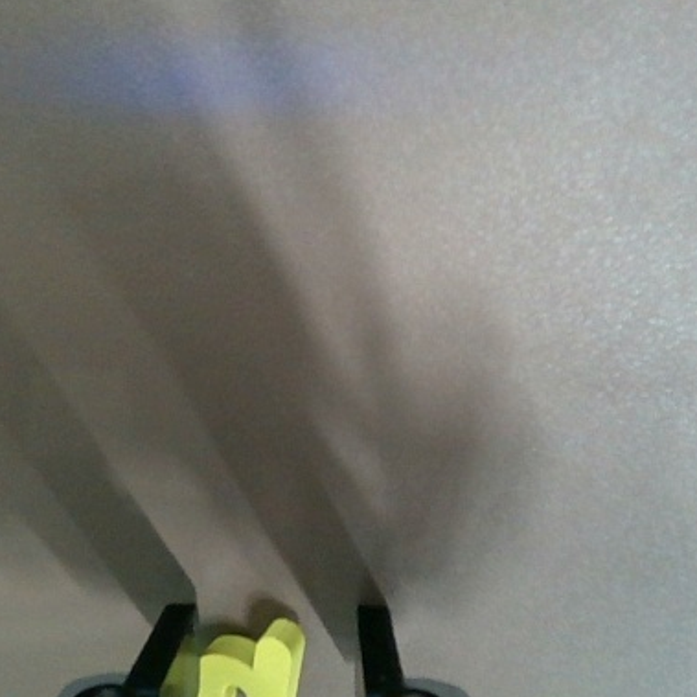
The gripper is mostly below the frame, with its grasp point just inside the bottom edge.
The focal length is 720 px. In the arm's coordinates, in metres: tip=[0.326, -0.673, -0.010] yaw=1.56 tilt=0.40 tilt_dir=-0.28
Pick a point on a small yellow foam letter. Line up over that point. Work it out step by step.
Small yellow foam letter: at (236, 666)
Spot straight below the gripper: (273, 669)
Gap right in the picture ≈ -0.007 m
Gap up in the picture ≈ 0.007 m
Picture right, in the arm's axes = (cos(yaw), sin(yaw)) = (cos(1.56), sin(1.56)) = (0.011, 1.000)
Picture up, in the arm's axes = (-sin(yaw), cos(yaw)) = (-1.000, 0.011)
Move = gap right × picture right + gap up × picture up = -0.007 × (0.011, 1.000) + 0.007 × (-1.000, 0.011) = (-0.007, -0.007) m
New position = tip + move = (0.326, -0.673) + (-0.007, -0.007) = (0.319, -0.680) m
Distance to move = √((-0.007)² + (-0.007)²) = 0.010 m
Already lined up (within 0.02 m)? 0.010 < 0.02, so yes
